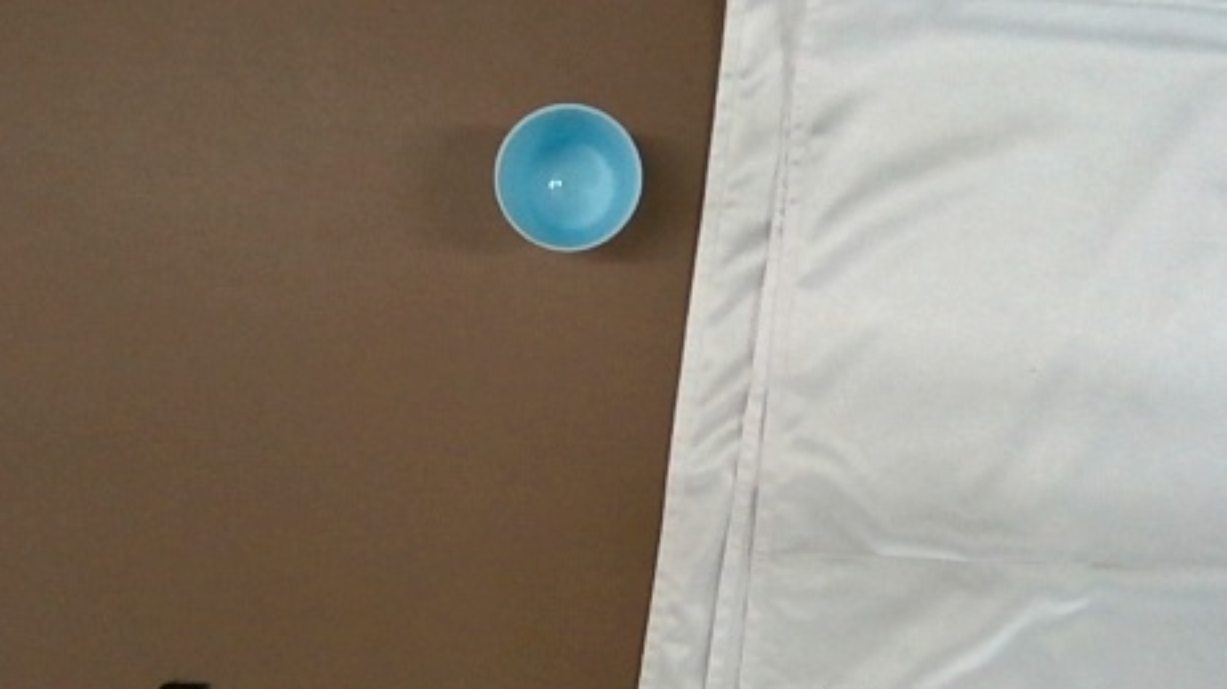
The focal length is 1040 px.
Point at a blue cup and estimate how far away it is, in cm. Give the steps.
Position in the image: (568, 166)
Edge pixels: (568, 105), (568, 251)
Size in the image = 251 - 105 = 146 px
Real size ≈ 8.3 cm
Distance = focal length * real size / size in the image = 1040 * 8.3 / 146 = 59.1 cm
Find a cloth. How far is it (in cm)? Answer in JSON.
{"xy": [1052, 424], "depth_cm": 63.1}
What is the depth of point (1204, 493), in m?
0.635
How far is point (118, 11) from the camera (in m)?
0.613
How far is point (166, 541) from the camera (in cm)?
64.1
